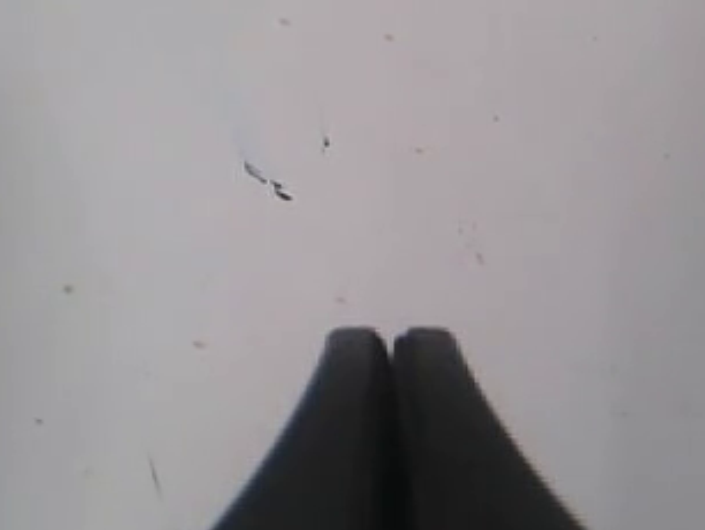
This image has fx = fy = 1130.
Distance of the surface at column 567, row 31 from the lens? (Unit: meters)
Close to 0.269m.
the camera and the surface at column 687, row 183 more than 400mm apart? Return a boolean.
False
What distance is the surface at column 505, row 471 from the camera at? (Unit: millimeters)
The depth is 90mm.
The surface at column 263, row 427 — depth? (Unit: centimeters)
Depth: 25.8cm.
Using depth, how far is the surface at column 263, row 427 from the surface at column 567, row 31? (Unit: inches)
Somewhere around 4.6in.
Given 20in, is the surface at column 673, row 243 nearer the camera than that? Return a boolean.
True
